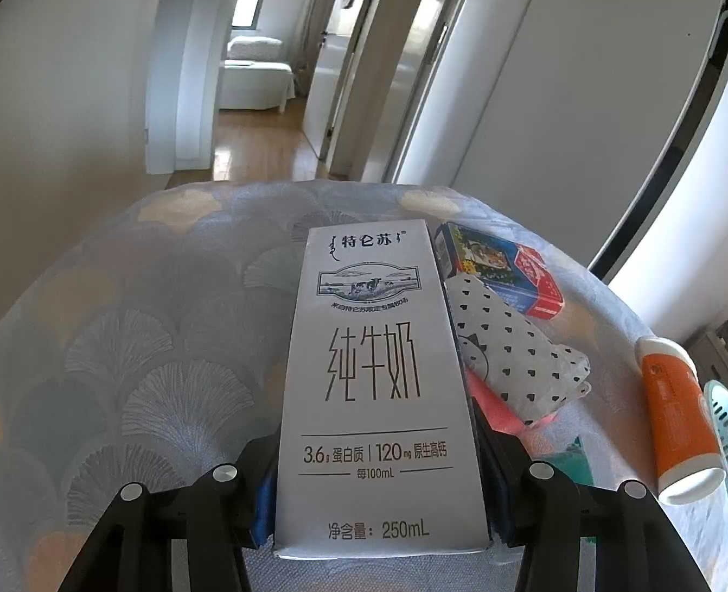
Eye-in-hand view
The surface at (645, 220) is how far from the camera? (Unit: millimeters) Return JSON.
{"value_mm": 426}
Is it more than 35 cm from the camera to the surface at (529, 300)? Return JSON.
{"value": false}
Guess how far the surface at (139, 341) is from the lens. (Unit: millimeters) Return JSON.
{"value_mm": 131}
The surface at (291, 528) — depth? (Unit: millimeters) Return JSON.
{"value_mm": 69}
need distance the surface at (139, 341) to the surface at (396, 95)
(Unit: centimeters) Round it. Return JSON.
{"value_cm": 104}
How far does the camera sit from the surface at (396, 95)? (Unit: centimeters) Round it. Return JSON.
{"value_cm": 92}
